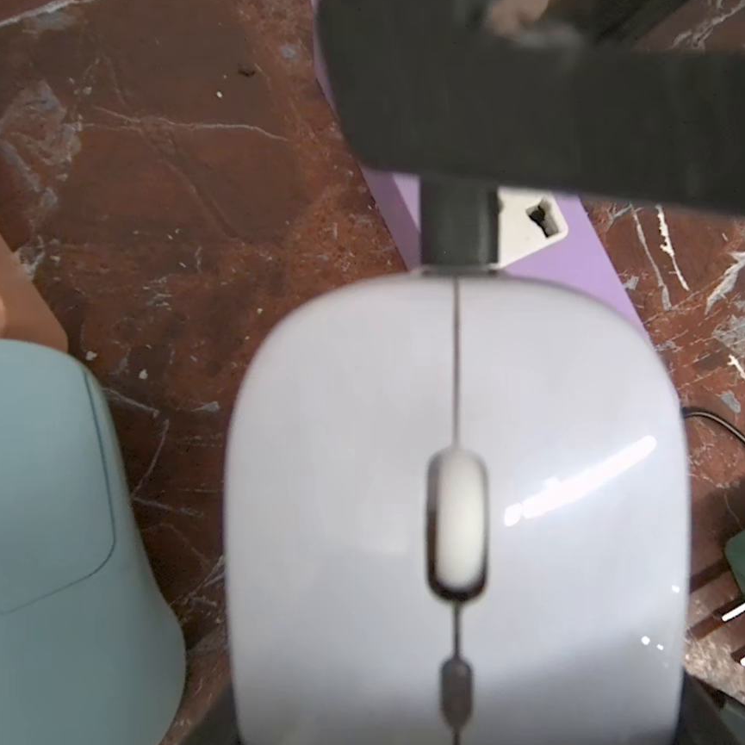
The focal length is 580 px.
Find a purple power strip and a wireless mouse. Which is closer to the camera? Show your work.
Purple power strip: pixel (571, 263), depth ~ 16.9 cm
Wireless mouse: pixel (456, 475), depth ~ 6.2 cm
Comparison: 6.2 < 16.9
Closer to the camera: wireless mouse
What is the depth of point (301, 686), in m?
0.07
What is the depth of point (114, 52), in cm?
18.8
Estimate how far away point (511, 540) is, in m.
0.06
